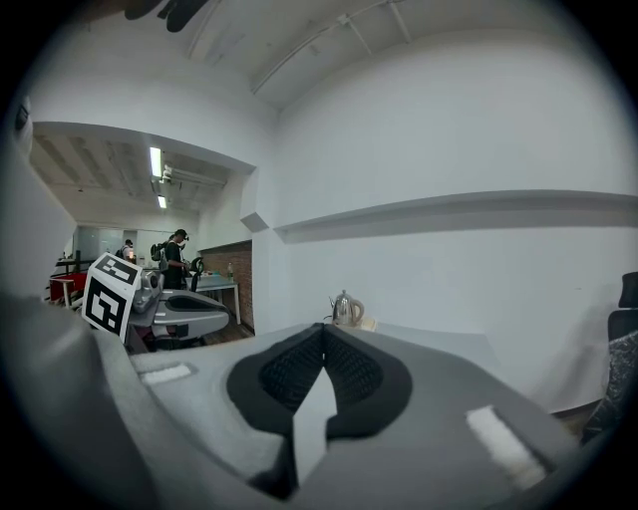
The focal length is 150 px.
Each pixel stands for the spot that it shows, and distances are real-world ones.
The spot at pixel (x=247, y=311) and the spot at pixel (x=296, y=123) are 2419 mm apart.
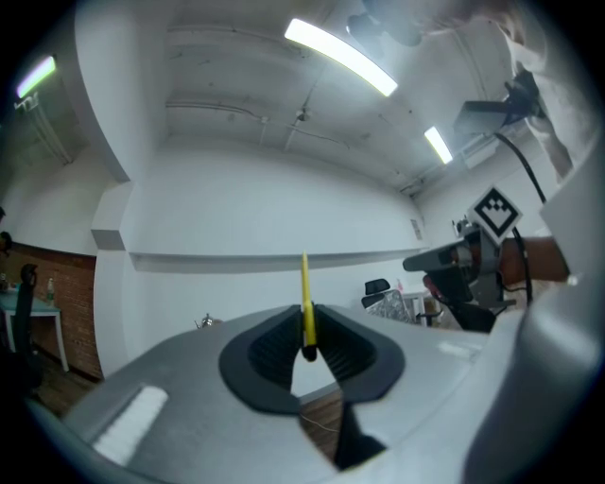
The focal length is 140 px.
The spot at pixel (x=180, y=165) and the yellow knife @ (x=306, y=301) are 1826 mm apart.
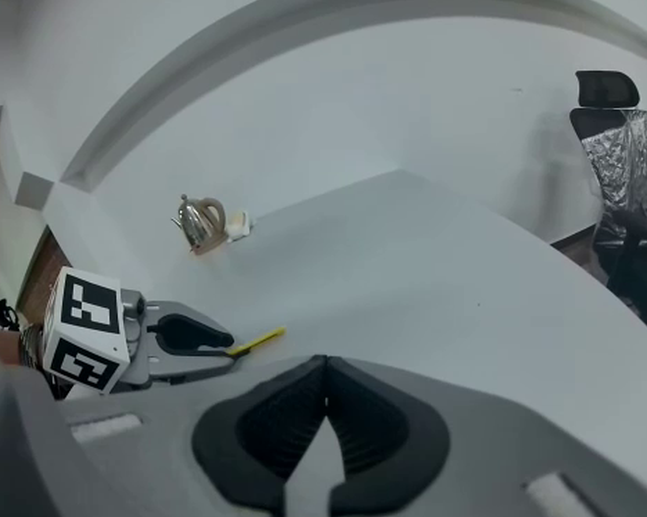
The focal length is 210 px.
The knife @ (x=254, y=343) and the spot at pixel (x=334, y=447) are 157 mm apart.
